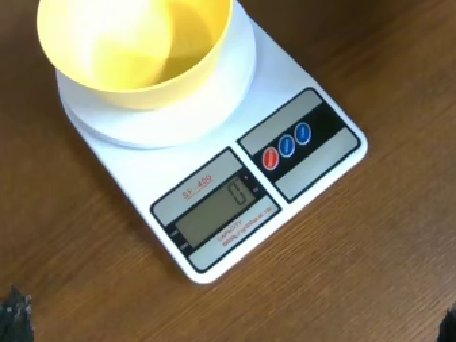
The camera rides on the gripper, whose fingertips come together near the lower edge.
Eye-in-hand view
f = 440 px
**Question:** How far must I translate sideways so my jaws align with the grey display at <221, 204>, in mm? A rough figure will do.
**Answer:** Approximately 13 millimeters to the left.

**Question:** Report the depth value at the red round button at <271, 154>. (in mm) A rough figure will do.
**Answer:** Somewhere near 299 millimeters.

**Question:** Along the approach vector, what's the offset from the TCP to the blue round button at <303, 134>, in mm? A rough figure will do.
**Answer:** It's 213 millimeters.

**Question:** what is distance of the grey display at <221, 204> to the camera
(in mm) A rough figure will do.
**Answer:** I'd say 289 millimeters.

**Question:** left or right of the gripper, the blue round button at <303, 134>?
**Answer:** Should be right.

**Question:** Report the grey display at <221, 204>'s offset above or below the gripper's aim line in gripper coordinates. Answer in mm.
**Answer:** The TCP, moving up or down in the gripper's own frame to center on the grey display at <221, 204>, needs to go 75 millimeters down.

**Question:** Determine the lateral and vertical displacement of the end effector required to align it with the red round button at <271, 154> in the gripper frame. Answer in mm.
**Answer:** To center the red round button at <271, 154> on the tool axis, the gripper moves 20 millimeters to the right and 49 millimeters down.

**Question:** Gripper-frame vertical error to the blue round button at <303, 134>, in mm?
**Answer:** The up/down move of the end effector in its own frame that lines it up with the blue round button at <303, 134> is 38 millimeters down.

